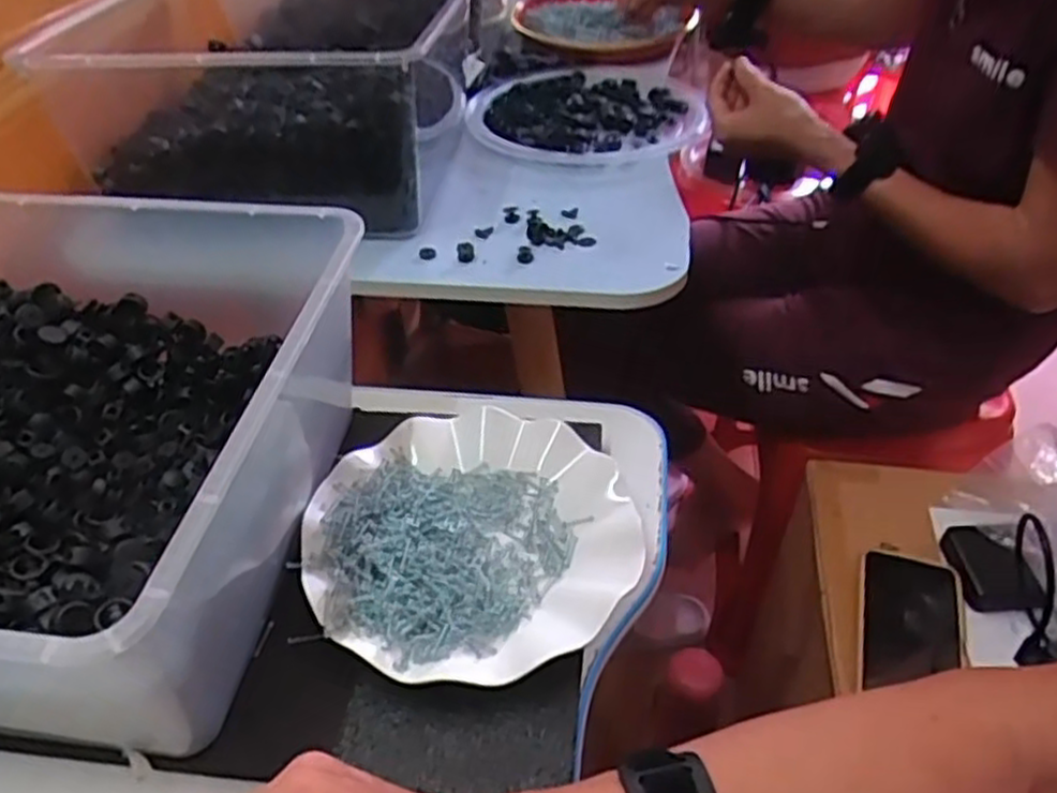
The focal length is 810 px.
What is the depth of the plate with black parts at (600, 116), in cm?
81.2
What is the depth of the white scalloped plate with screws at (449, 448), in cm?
45.6
